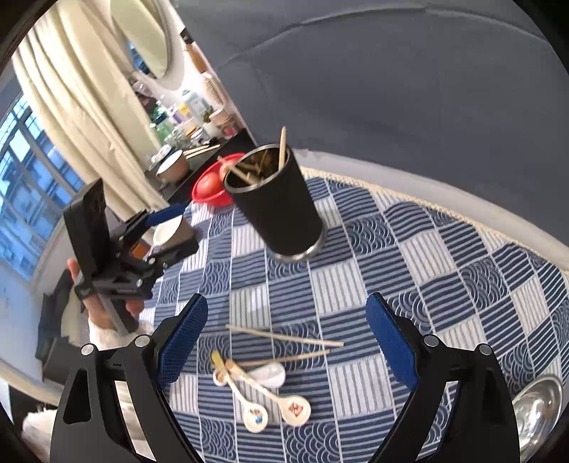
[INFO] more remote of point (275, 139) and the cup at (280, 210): Point (275, 139).
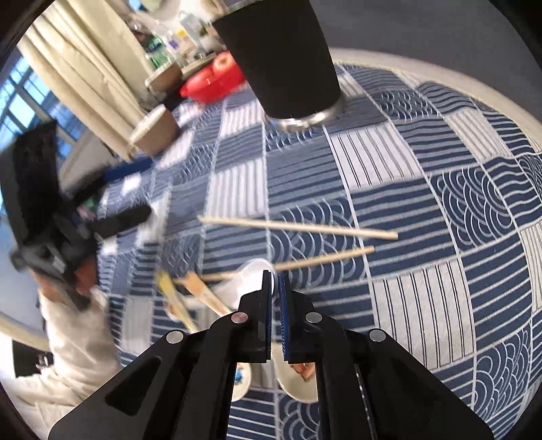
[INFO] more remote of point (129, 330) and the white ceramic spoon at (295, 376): Point (129, 330).
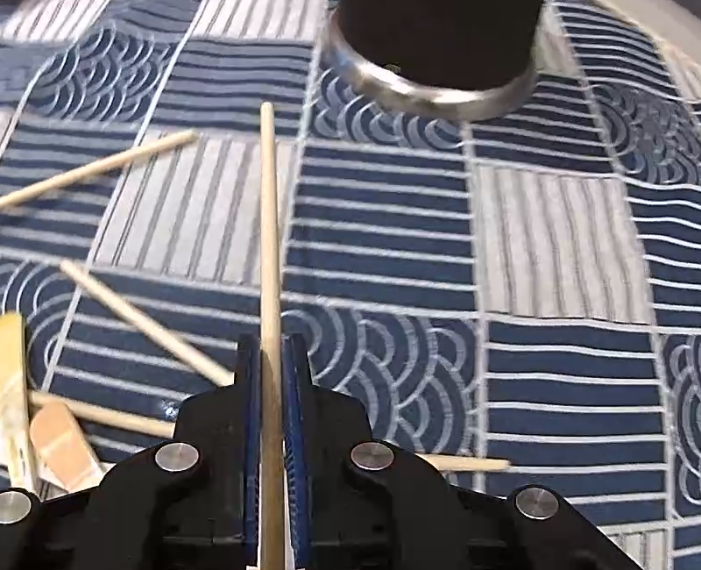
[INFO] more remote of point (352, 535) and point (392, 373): Point (392, 373).
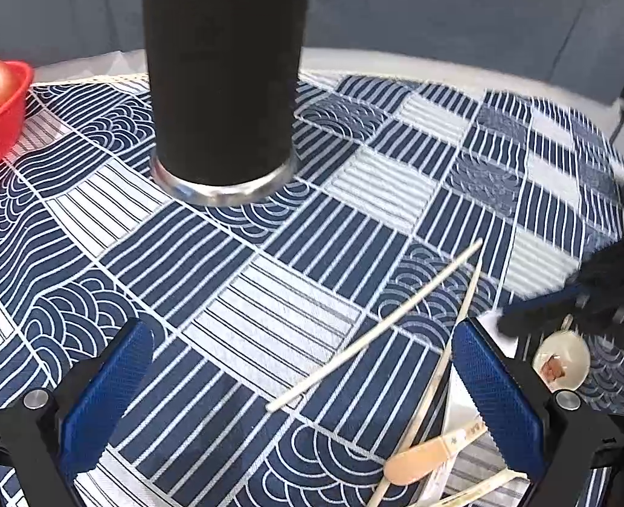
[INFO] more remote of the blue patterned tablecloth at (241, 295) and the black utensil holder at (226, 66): The blue patterned tablecloth.
